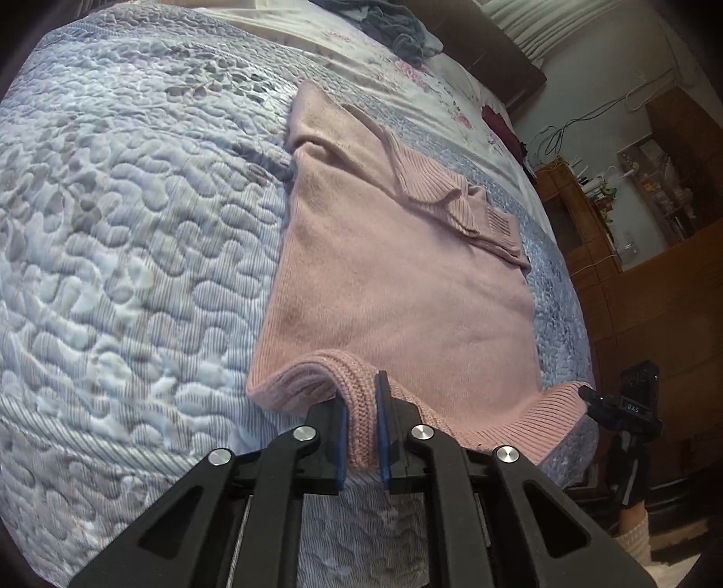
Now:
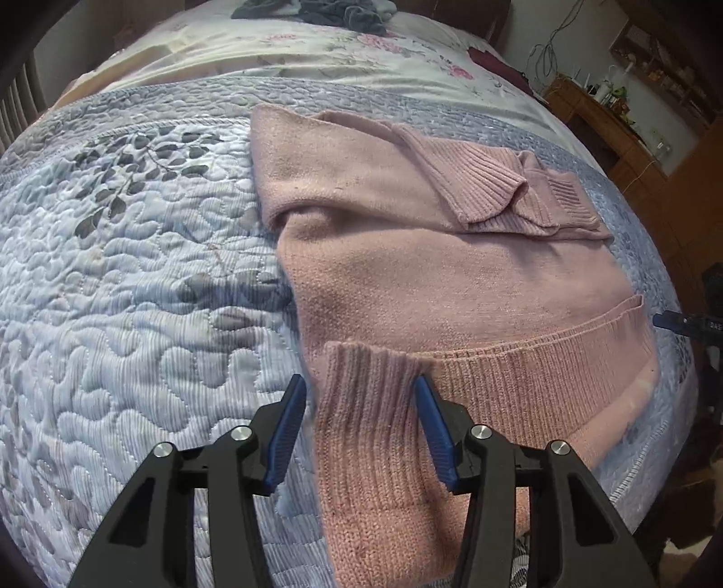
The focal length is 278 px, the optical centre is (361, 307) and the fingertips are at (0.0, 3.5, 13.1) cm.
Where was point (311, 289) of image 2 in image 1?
[307, 174]
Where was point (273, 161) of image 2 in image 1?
[305, 114]
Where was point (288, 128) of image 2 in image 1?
[321, 102]
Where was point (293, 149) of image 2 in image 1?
[319, 114]
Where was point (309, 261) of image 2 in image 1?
[310, 163]
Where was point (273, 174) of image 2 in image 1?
[303, 120]
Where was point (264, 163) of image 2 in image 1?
[300, 112]
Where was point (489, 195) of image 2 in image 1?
[430, 189]
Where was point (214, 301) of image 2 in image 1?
[251, 159]
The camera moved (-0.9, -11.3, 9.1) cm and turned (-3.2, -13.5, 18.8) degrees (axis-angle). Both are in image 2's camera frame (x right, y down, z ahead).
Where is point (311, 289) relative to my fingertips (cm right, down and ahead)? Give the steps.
In image 1: (307, 174)
Lens distortion: too large to triangulate
Depth by eye: about 14.0 cm
Right of the camera = (x - centre x) * depth / focal length = (311 - 361) * 14.0 / 278 = -2.5 cm
Down from the camera = (y - centre y) * depth / focal length = (289 - 307) * 14.0 / 278 = -0.9 cm
From the fingertips = (right, down, depth) - fingertips = (-2.5, -0.9, 14.0) - (0.0, 3.5, 13.1) = (-2.5, -4.4, 0.9) cm
Would closing now pinch that exact spot? no
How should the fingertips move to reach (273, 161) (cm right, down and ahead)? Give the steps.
In image 1: (305, 114)
Lens distortion: too large to triangulate
Depth by eye: about 18.9 cm
Right of the camera: about -6.9 cm
Down from the camera: about -11.5 cm
From the fingertips = (right, down, depth) - fingertips = (-6.9, -11.5, 18.9) - (0.0, 3.5, 13.1) = (-6.9, -15.0, 5.8) cm
Would closing now pinch that exact spot? no
